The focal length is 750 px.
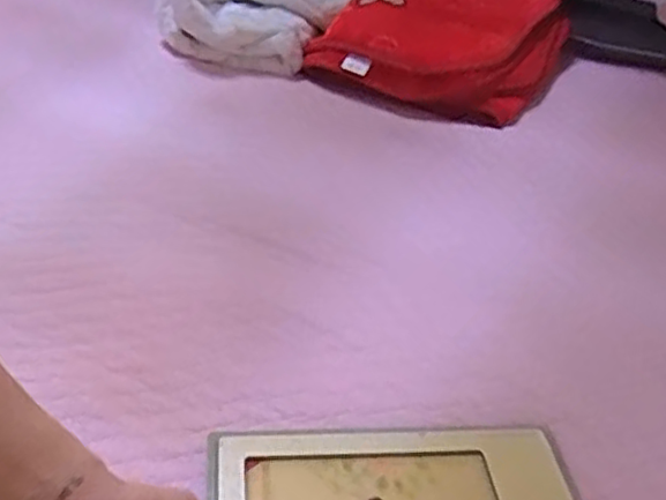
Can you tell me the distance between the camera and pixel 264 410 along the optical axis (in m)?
0.67

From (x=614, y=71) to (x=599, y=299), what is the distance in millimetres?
595

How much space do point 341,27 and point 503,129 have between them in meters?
0.29

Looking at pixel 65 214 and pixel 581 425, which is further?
pixel 65 214

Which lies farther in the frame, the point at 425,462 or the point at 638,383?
the point at 638,383

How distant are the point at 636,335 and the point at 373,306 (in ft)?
0.86

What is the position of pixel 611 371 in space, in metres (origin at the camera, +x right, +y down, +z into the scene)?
(0.263, 0.115, 0.719)

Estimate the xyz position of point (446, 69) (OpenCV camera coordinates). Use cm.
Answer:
(16.9, -27.0, 112.1)

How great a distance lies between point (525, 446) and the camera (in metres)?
0.64

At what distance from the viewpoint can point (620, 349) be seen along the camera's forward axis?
742 millimetres

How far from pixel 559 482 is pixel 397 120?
0.60m

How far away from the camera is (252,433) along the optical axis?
24.94 inches

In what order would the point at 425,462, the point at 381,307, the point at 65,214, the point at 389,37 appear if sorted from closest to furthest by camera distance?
the point at 425,462
the point at 381,307
the point at 65,214
the point at 389,37

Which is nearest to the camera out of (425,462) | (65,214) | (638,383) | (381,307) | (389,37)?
(425,462)

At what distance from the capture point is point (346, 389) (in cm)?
68.5

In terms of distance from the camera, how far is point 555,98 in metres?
1.23

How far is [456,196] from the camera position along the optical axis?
0.96m

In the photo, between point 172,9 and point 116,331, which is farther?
point 172,9

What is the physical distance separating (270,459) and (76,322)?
0.893ft

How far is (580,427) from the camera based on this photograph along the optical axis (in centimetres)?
67.0

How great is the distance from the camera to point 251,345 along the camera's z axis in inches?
29.30

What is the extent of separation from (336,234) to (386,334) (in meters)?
0.21

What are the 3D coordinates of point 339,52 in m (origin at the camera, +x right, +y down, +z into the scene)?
(0.010, -0.294, 1.111)
